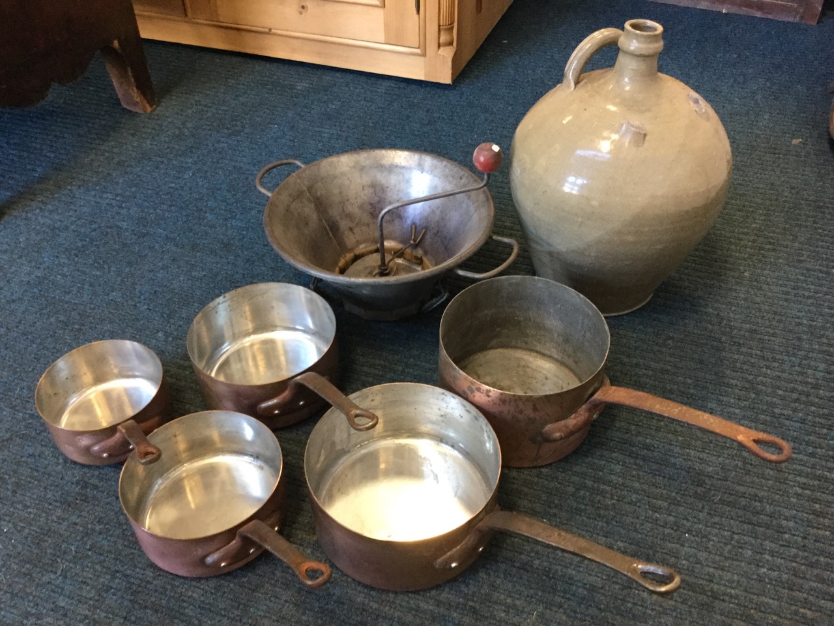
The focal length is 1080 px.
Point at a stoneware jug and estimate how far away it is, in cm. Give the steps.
Location: (617, 172)
Opposite edges: (599, 307), (640, 19)
Apparent span = √((640 - 599)² + (307 - 19)²) = 291 px
Physical span ≈ 41.0 cm
Distance = focal length × physical span / apparent span = 1080 × 41.0 / 291 = 152.2 cm
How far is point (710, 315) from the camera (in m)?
1.72
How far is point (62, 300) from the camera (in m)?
1.75
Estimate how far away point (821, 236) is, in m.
1.87
